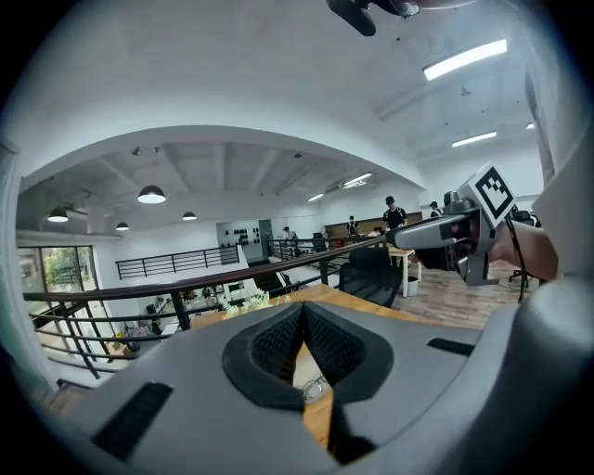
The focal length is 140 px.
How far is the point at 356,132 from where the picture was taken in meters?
1.90

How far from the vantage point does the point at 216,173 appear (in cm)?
444.2

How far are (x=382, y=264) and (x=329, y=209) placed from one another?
6519 millimetres

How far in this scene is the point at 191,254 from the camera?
569.6 centimetres

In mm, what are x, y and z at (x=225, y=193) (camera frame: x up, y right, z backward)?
(2010, -3518, -6098)

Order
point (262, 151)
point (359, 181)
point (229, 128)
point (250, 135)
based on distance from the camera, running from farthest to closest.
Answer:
1. point (359, 181)
2. point (262, 151)
3. point (250, 135)
4. point (229, 128)

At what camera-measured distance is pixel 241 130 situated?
105.0cm

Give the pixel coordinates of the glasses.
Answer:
(316, 387)

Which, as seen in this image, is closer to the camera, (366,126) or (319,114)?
(319,114)

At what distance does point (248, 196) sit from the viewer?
6616mm

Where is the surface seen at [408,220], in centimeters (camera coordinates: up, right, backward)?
(61.3, 440.5, -482.8)

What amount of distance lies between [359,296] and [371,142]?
2576 millimetres

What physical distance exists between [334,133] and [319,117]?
289mm

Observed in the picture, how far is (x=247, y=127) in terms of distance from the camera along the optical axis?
1.04m

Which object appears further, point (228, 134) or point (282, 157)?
point (282, 157)

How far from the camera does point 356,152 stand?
1.82 metres

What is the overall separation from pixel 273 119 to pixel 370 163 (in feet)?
5.62

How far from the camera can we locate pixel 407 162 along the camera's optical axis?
3113 mm
